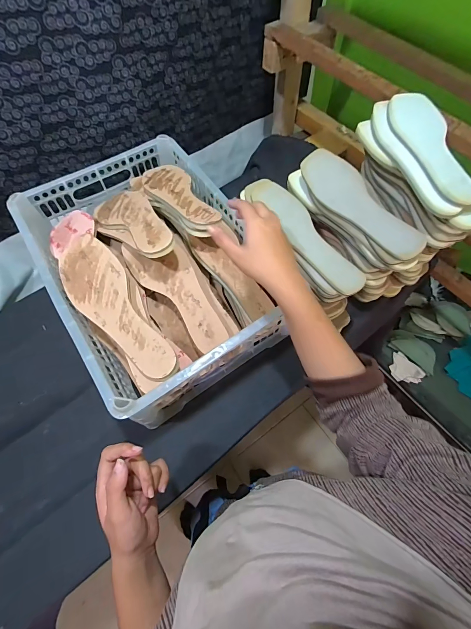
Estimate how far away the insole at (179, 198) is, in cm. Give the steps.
Opposite edges: (147, 170), (221, 220)
True span ≈ 15.2 cm
Span in the image = sqrt((221 - 147)^2 + (220 - 170)^2) = 89 px
Focal length ≈ 300 px
Distance from the camera = focal length * true span / span in the image = 300 * 15.2 / 89 = 51.2 cm
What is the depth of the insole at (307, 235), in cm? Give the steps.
Opposite edges: (254, 182), (354, 294)
True span ≈ 23.3 cm
Span in the image = sqrt((354 - 254)^2 + (294 - 182)^2) = 150 px
Distance from the camera = focal length * true span / span in the image = 300 * 23.3 / 150 = 46.6 cm
